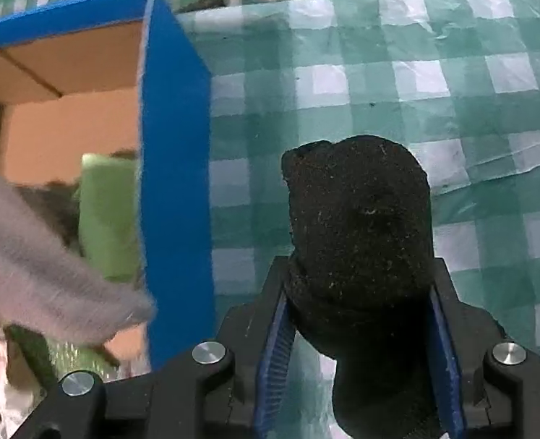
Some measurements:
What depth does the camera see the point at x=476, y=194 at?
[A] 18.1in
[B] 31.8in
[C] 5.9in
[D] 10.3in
[D]
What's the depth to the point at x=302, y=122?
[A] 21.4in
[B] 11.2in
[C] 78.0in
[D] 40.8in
[B]
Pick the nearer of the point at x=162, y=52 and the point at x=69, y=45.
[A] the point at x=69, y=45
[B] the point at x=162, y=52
[B]
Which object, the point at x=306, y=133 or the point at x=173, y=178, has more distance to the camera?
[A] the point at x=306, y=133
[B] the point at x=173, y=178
[A]
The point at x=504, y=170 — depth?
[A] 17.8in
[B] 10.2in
[B]
